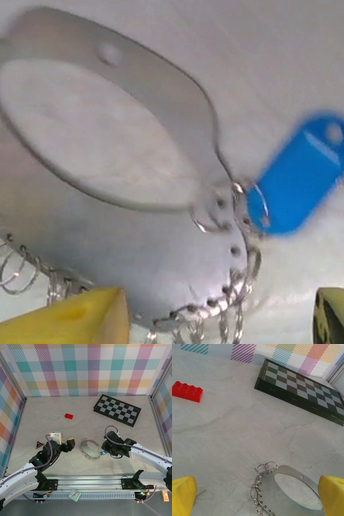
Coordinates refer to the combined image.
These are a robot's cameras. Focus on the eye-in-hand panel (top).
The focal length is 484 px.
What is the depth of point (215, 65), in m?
0.177
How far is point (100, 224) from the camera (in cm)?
21.2
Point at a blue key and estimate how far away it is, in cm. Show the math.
Location: (306, 174)
Edge pixels: (276, 152), (325, 198)
Size in the image = √((325 − 276)² + (198 − 152)²) = 67 px
Actual size ≈ 2.3 cm
Depth = focal length × actual size ÷ size in the image = 484 × 2.3 ÷ 67 = 16.6 cm
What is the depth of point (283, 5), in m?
0.163
